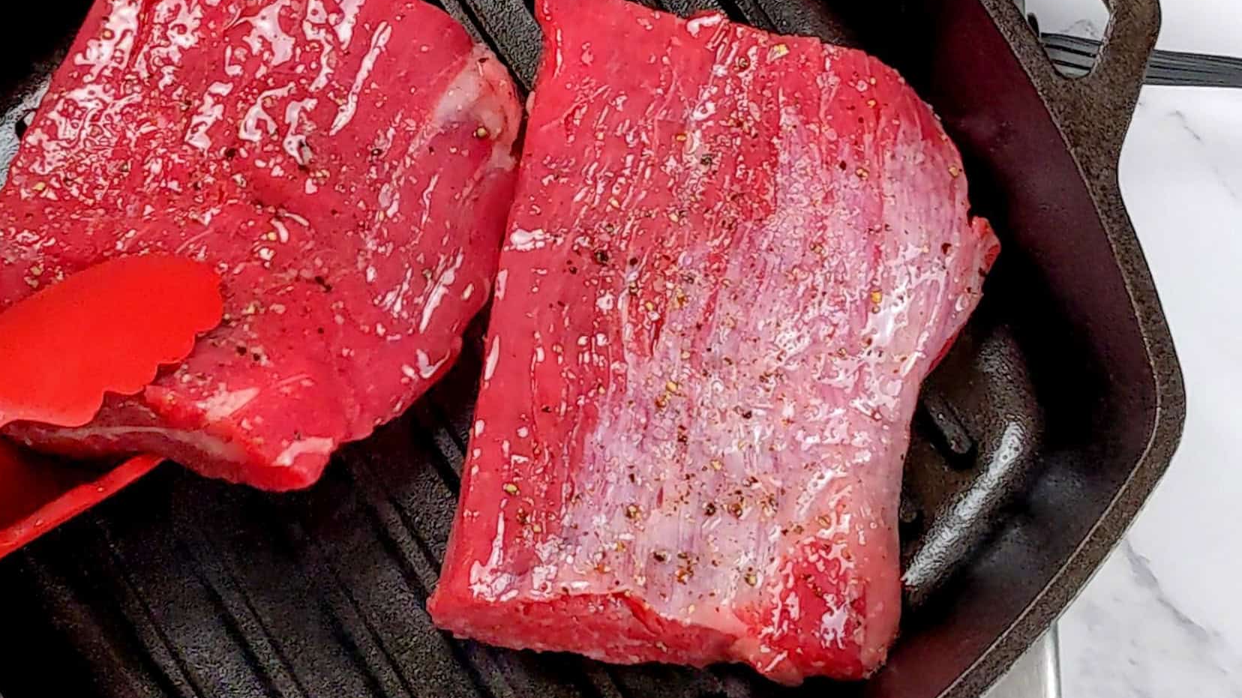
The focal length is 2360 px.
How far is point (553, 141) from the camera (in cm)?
54.3
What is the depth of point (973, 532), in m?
0.56
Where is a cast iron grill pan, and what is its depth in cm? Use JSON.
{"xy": [315, 603], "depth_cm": 55.7}
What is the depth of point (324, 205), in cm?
54.1
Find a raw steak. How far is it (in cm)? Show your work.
Location: (708, 346)
Endpoints: (652, 659), (763, 39)
Span in pixels = sqrt((763 - 652)^2 + (659 - 39)^2) = 630 px
Real span ≈ 14.2 cm
Depth = focal length * real span / span in pixels = 2360 * 14.2 / 630 = 53.2 cm
